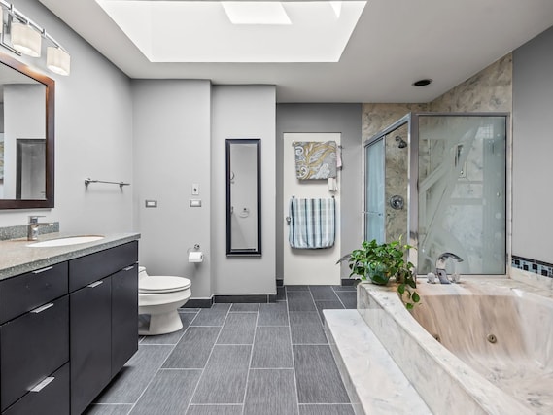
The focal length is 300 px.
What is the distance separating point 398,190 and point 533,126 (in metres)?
1.25

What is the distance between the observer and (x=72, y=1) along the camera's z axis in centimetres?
187

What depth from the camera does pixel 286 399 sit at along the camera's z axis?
1.71 metres

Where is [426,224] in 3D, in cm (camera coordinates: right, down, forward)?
(127, 15, 264)

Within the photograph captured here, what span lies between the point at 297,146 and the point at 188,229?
1.77 metres

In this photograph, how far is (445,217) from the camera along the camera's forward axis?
2673mm

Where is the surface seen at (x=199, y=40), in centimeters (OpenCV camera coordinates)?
(-69, -150, 269)

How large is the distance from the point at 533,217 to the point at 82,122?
349cm

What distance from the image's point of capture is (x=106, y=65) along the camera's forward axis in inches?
104

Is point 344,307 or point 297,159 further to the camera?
point 297,159

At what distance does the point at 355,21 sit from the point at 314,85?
1.13 m

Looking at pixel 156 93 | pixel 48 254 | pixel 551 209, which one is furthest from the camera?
pixel 156 93

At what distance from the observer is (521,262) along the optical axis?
2455mm

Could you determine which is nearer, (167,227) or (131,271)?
(131,271)

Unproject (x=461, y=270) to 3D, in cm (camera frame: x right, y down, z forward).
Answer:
(158, 54, 268)

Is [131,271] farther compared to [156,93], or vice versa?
[156,93]

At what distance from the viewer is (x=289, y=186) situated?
3.98 meters

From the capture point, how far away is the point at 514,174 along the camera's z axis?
2.52 m

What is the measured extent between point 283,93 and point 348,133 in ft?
3.36

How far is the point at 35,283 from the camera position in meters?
1.12

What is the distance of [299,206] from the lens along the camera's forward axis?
3.89 meters

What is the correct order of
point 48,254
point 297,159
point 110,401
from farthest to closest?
point 297,159
point 110,401
point 48,254

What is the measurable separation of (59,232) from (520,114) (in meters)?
3.54
